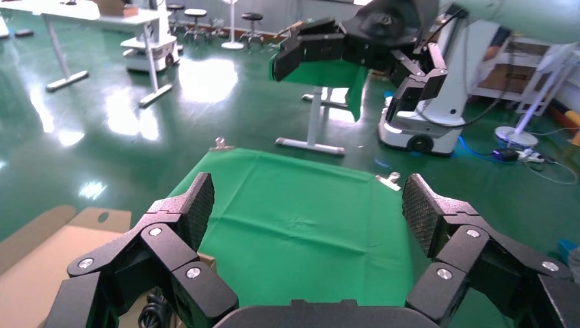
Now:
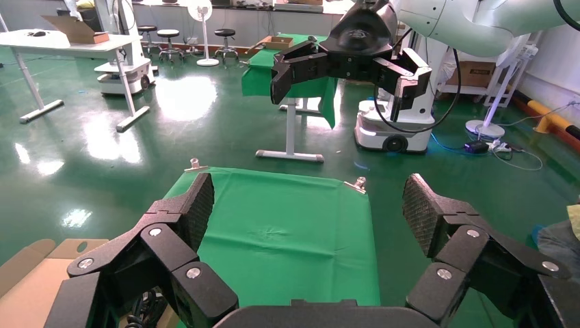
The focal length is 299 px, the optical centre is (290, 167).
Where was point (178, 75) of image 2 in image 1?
[202, 56]
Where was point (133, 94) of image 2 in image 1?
[157, 72]
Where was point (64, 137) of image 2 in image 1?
[87, 108]
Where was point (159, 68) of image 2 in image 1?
[184, 48]
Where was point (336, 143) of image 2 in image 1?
[359, 138]
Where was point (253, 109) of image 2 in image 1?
[275, 96]
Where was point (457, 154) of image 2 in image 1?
[485, 160]
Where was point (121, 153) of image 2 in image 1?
[140, 129]
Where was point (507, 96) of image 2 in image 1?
[543, 104]
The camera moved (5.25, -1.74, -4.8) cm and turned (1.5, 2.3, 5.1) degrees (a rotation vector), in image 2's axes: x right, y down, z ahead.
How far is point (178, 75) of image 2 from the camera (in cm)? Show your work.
Match in image 1: (202, 56)
Lens distortion: small
With the camera's turn undone = (202, 56) rotated by (-1.5, -2.3, -5.1) degrees = (180, 72)
Shift in y = 72 - 75 = -3 px, too small to triangulate
Estimated depth ≈ 402.7 cm
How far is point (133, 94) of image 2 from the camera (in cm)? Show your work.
Match in image 1: (157, 72)
Lens distortion: small
With the camera's turn undone = (157, 72) rotated by (-1.5, -2.3, -5.1) degrees = (136, 92)
Shift in x = 136 - 133 = 3 px, too small to triangulate
Estimated depth ≈ 341.5 cm
